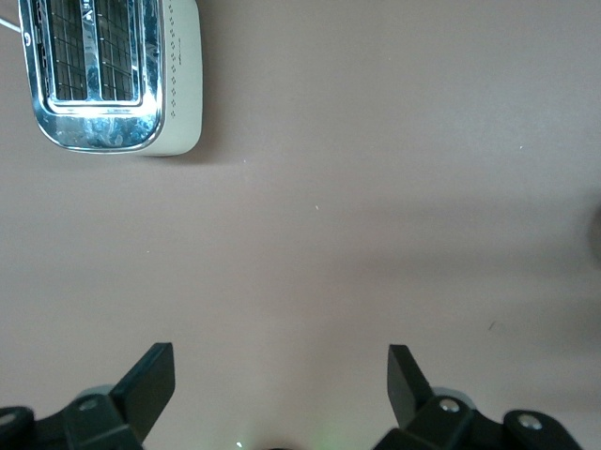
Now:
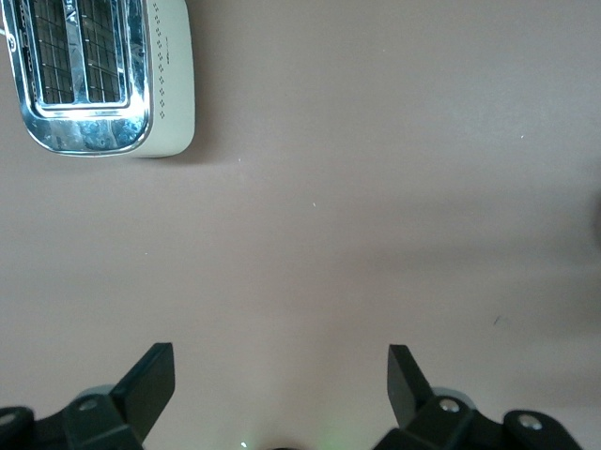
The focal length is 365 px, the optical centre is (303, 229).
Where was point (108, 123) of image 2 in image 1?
[120, 121]
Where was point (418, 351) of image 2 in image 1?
[416, 352]
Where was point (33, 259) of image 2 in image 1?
[33, 254]
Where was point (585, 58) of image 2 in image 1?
[583, 74]
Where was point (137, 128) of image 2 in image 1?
[149, 127]
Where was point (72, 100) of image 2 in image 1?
[84, 97]
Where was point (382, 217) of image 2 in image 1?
[384, 221]
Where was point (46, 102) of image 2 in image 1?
[58, 98]
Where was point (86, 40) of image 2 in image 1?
[101, 39]
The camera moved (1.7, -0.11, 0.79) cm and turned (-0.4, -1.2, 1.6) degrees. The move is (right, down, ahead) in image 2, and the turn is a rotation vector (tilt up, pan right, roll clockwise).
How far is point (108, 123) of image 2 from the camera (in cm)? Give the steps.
In image 1: (120, 121)
Lens distortion: small
Corrected for the turn = (120, 121) rotated by (0.4, 1.2, -1.6) degrees = (126, 124)
Parallax in x = 126 - 108 = 18 px
Pixels from centre = 126 - 303 = -177 px
Depth = (focal length * move right - pixels from centre * move ahead) / parallax = (365 * 1.7 - (-177) * 0.79) / 18 = (620.5 - (-139.83)) / 18 = 760.33 / 18 = 42.2 cm
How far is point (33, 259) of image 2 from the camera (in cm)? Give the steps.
In image 1: (33, 254)
Lens distortion: small
Corrected for the turn = (33, 254) rotated by (0.4, 1.2, -1.6) degrees = (46, 258)
Parallax in x = 46 - 33 = 13 px
Pixels from centre = 46 - 303 = -257 px
Depth = (focal length * move right - pixels from centre * move ahead) / parallax = (365 * 1.7 - (-257) * 0.79) / 13 = (620.5 - (-203.03)) / 13 = 823.53 / 13 = 63.3 cm
